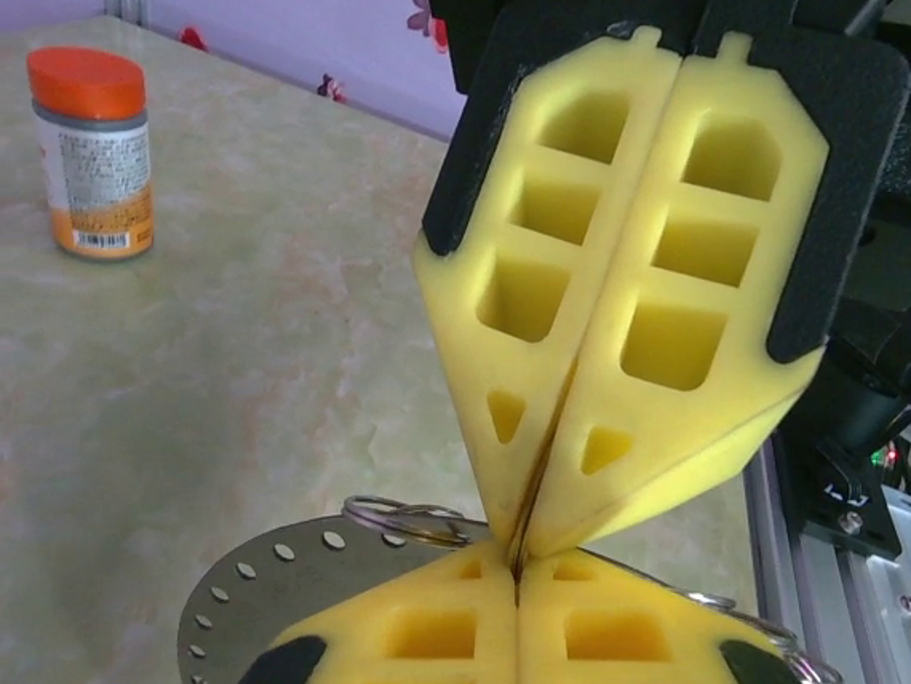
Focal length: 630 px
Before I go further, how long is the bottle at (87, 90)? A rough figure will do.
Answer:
11 cm
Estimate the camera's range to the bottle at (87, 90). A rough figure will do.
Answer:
31 cm
